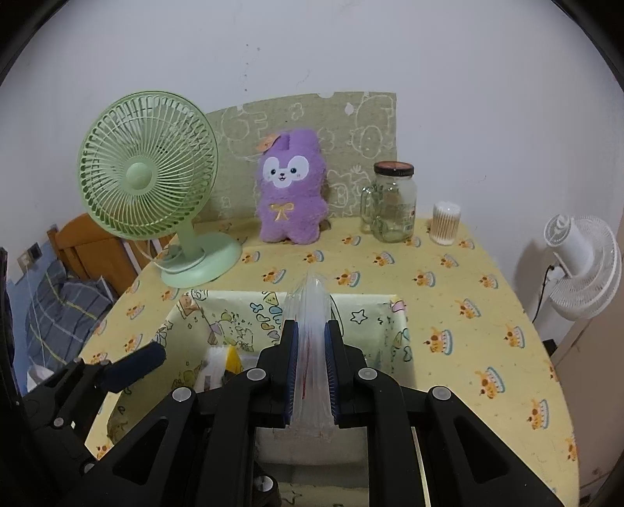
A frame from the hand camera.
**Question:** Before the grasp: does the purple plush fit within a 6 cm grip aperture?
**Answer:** no

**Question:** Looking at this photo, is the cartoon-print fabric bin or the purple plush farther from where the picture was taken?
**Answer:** the purple plush

